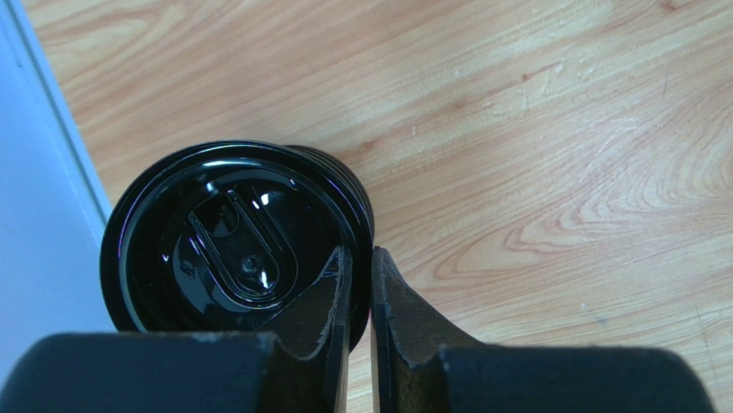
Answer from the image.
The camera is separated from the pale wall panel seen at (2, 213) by 26.9 cm.
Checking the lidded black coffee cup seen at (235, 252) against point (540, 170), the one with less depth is the lidded black coffee cup seen at (235, 252).
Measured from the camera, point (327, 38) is 23.8 cm away.
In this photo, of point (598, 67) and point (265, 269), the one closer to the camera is point (265, 269).
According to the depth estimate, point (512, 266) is 24.0 cm from the camera.
